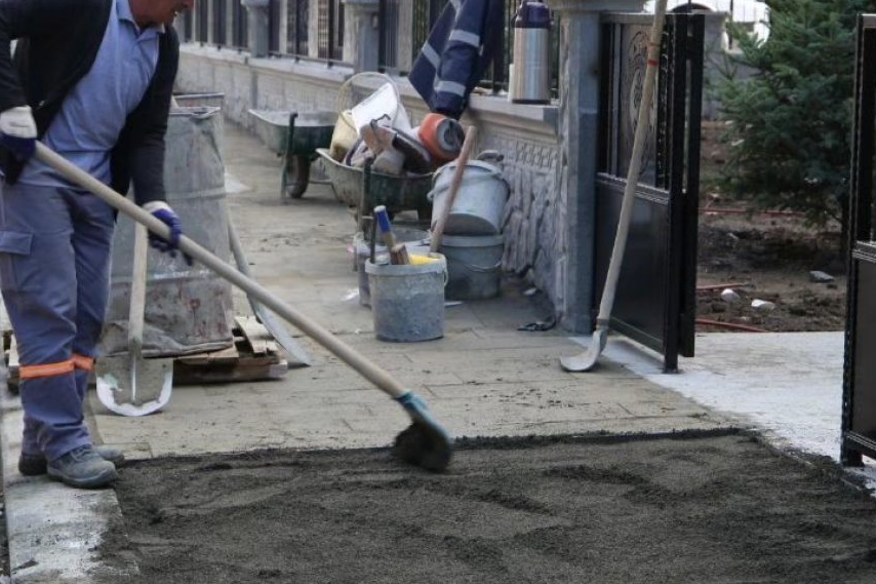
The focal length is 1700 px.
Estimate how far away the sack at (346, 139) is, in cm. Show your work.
Edges: (350, 110), (334, 159)
Real size: about 35.5 cm
Size in the image = sqrt((350 - 334)^2 + (159 - 110)^2) = 52 px
Depth = focal length * real size / size in the image = 1700 * 35.5 / 52 = 1160.6 cm
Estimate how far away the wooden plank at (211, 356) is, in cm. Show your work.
Edges: (176, 362), (237, 348)
Real size: about 25.8 cm
Size in the image = sqrt((237 - 176)^2 + (362 - 348)^2) = 63 px
Depth = focal length * real size / size in the image = 1700 * 25.8 / 63 = 696.2 cm
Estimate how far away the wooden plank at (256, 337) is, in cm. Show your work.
Edges: (240, 315), (268, 352)
Real size: about 20.0 cm
Size in the image = sqrt((268 - 240)^2 + (352 - 315)^2) = 46 px
Depth = focal length * real size / size in the image = 1700 * 20.0 / 46 = 739.1 cm
